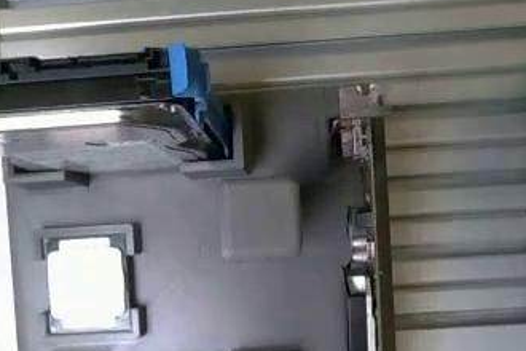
From this photo, how wide is the square silver processor at (91, 303), in centimetres?

5

distance from camera to the square silver processor at (91, 303), in centimetres?

35

How long is the square silver processor at (91, 303) from one end to the other, in centimetres?

7

